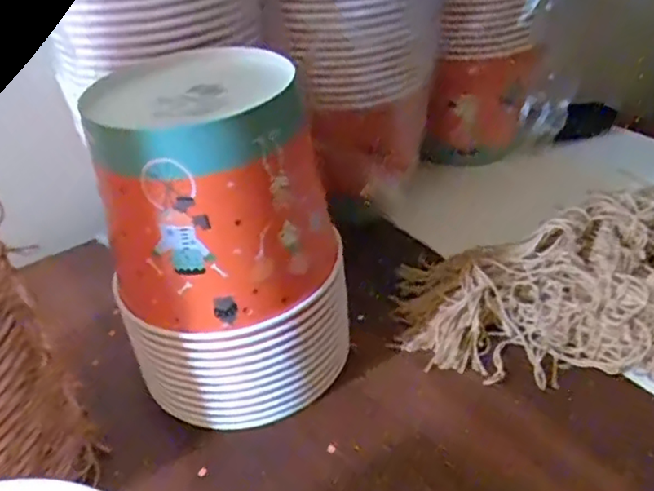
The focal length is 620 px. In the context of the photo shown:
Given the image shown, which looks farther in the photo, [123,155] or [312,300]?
[312,300]

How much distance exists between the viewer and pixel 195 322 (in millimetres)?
386

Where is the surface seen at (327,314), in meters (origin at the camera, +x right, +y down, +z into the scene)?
(0.000, 0.049, 0.445)

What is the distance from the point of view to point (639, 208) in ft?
1.721

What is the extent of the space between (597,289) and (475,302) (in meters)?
0.089

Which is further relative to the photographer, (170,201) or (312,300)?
(312,300)

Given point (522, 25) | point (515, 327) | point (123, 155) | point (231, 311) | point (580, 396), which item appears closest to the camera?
point (123, 155)

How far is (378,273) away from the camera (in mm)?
540

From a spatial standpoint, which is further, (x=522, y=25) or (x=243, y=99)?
(x=522, y=25)

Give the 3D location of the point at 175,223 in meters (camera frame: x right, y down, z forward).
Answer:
(-0.085, -0.013, 0.351)

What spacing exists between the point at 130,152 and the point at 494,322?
308 mm

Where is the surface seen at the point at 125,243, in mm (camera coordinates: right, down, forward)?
(-123, -1, 377)

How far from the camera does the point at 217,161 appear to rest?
0.337 metres

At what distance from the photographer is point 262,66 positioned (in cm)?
39.3

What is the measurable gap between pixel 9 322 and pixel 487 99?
0.555m

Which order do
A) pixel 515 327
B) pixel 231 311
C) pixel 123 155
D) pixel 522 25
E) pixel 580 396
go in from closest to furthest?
1. pixel 123 155
2. pixel 231 311
3. pixel 580 396
4. pixel 515 327
5. pixel 522 25

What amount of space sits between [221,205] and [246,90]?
73 mm

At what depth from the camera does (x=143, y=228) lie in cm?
36.0

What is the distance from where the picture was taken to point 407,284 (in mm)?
543

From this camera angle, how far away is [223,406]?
0.435 metres

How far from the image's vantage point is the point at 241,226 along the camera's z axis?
14.11 inches

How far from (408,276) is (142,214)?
268mm

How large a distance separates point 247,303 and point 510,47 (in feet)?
1.431
